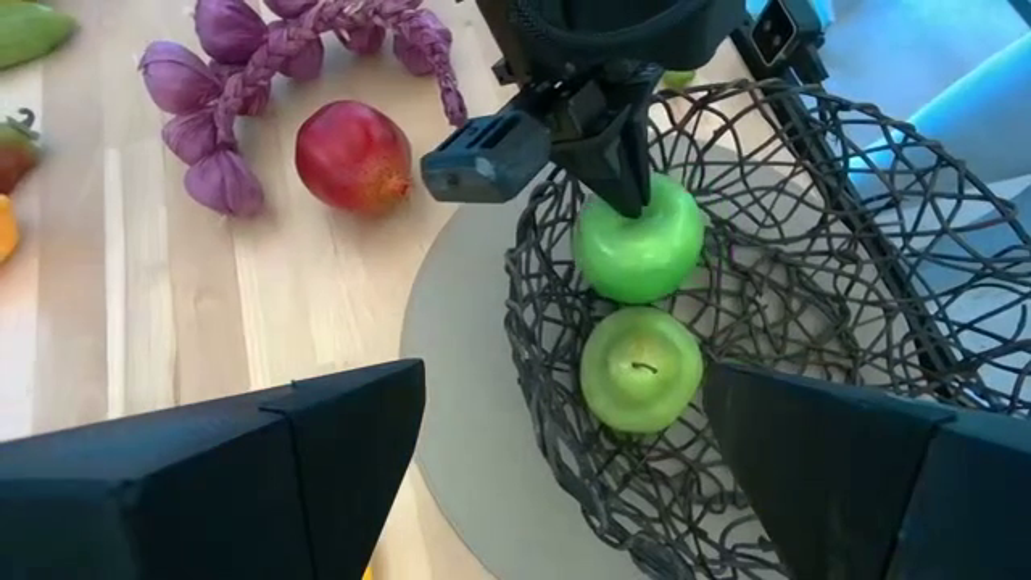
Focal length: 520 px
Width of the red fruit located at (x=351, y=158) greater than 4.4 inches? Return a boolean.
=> False
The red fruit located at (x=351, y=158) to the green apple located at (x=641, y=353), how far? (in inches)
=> 9 inches
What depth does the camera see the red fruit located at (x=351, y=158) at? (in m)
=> 0.35 meters
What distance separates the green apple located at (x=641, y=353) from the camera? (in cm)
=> 29 centimeters
